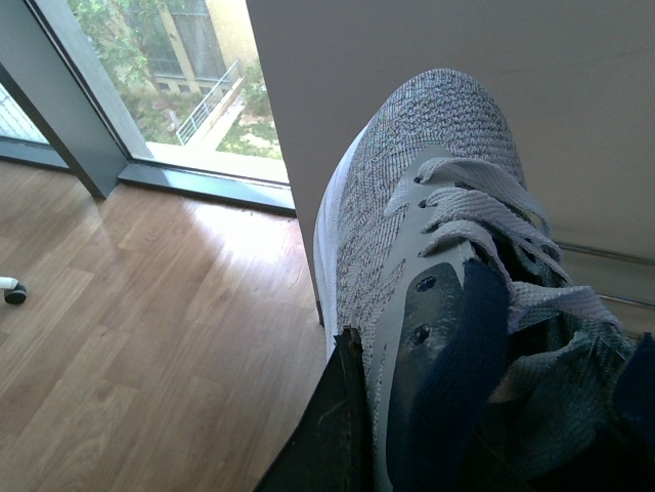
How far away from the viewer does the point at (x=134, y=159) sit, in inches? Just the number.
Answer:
58.5
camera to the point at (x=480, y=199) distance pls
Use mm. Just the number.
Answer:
99
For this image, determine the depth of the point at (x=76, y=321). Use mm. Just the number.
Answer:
1128
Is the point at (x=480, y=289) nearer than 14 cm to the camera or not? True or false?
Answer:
true
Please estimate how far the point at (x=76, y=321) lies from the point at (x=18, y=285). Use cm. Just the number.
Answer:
25.3
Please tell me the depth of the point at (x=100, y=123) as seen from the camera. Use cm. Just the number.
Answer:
140.1
